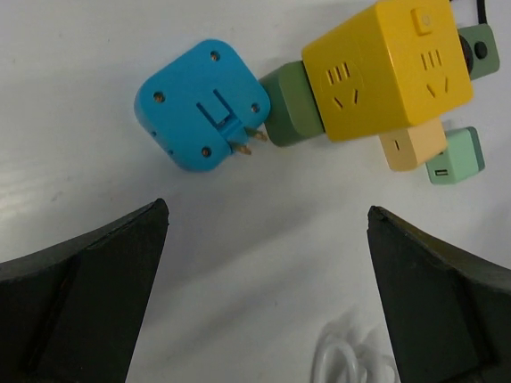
If you stood opposite the camera facing the lens, which side is the yellow cube located at (384, 68) on, left or right?
Answer: Left.
If sunlight bounced off a mirror at the yellow cube located at (384, 68) and landed on the blue plug, which way in the frame would the reflected light travel, right or left?
Answer: Left.
